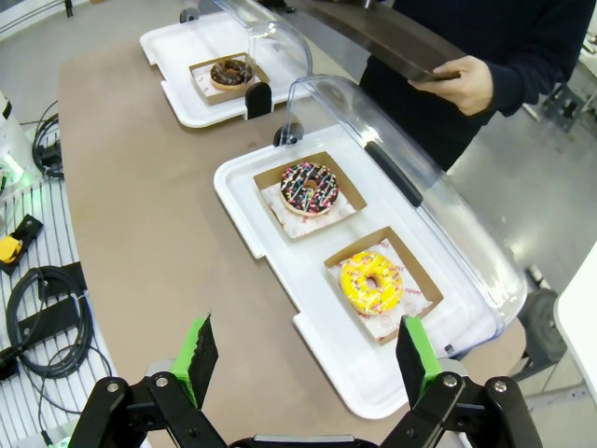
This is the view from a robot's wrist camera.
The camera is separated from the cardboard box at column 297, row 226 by 20.6 inches.
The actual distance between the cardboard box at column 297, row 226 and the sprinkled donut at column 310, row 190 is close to 2.3 inches.
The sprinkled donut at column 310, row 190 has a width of 3.5 inches.
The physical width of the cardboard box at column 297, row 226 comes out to 5.4 inches.
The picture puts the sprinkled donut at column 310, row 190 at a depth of 20.7 inches.
